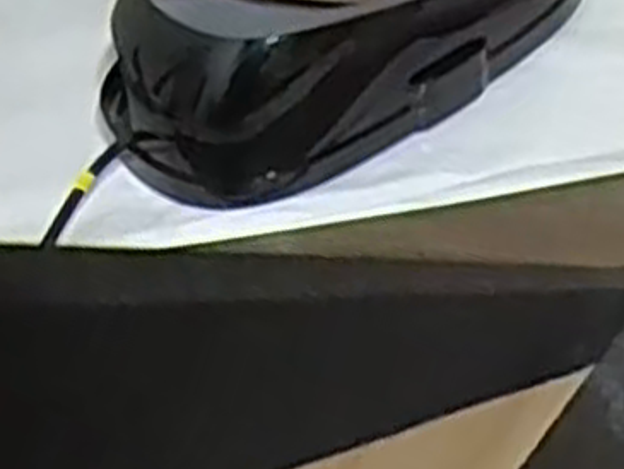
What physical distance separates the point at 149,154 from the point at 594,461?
1.400 feet

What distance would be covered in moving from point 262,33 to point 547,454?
1.261 feet

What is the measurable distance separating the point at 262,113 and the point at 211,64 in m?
0.039

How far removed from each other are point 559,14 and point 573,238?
179 millimetres

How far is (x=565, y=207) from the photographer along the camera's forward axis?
24.73 inches

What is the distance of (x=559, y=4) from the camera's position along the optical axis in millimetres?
730

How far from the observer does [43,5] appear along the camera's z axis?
0.790m

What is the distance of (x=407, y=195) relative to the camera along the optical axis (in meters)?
0.635

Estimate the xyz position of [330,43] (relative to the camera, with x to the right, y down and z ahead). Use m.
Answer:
(0.010, -0.102, 0.658)

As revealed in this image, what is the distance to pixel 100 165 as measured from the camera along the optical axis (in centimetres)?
65.3

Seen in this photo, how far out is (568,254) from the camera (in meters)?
0.606

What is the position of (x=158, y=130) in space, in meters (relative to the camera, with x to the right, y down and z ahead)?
(-0.082, -0.055, 0.654)

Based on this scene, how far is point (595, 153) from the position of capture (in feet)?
2.149

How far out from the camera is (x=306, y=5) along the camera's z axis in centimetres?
62.2

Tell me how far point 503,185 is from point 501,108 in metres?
0.063

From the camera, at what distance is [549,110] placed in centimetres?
68.1

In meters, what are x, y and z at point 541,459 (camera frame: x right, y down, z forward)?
(0.052, 0.050, 0.277)

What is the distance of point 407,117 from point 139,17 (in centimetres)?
15.3
